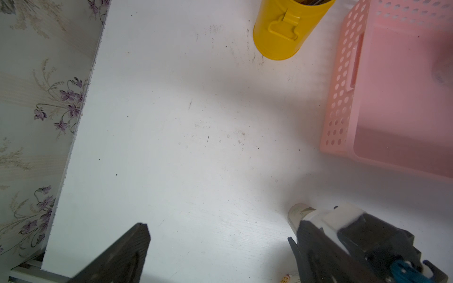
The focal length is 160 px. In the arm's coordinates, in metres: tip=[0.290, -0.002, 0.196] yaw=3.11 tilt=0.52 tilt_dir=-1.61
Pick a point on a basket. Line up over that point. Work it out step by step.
Basket: pixel (389, 120)
Spot straight below the gripper: (223, 176)
Offset right in the picture ≈ 0.293 m
Offset up in the picture ≈ 0.092 m
Picture right, in the arm's axes = (cos(yaw), sin(yaw)) = (cos(3.11), sin(3.11)) = (-1.000, 0.032)
Picture up, in the arm's axes = (-sin(yaw), cos(yaw)) = (-0.032, -1.000)
Move = offset right × picture right + offset up × picture up = 0.293 × (-1.000, 0.032) + 0.092 × (-0.032, -1.000) = (-0.296, -0.083) m
Goal = tip + move = (0.290, -0.002) + (-0.296, -0.083) = (-0.006, -0.085) m
Length of the move = √((-0.296)² + (-0.083)²) = 0.307 m
Lined up to begin with (within 0.02 m)? 0.307 ≥ 0.02, so no
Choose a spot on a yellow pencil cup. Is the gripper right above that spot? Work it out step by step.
Yellow pencil cup: pixel (287, 20)
Spot straight below the gripper: (223, 176)
Offset right in the picture ≈ 0.076 m
Offset up in the picture ≈ 0.190 m
Picture right, in the arm's axes = (cos(yaw), sin(yaw)) = (cos(3.11), sin(3.11)) = (-1.000, 0.032)
Picture up, in the arm's axes = (-sin(yaw), cos(yaw)) = (-0.032, -1.000)
Move = offset right × picture right + offset up × picture up = 0.076 × (-1.000, 0.032) + 0.190 × (-0.032, -1.000) = (-0.082, -0.188) m
Goal = tip + move = (0.290, -0.002) + (-0.082, -0.188) = (0.208, -0.190) m
Length of the move = √((-0.082)² + (-0.188)²) = 0.205 m
Lined up (within 0.02 m)? 0.205 ≥ 0.02, so no
